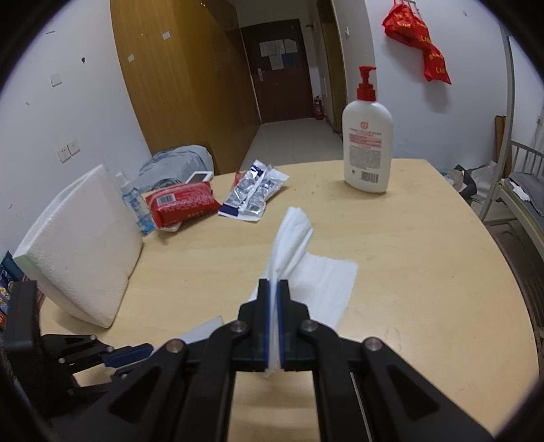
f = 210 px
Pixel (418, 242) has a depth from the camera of 22.3 centimetres.
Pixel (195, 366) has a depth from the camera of 6.2 centimetres.
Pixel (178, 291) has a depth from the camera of 23.9 centimetres.
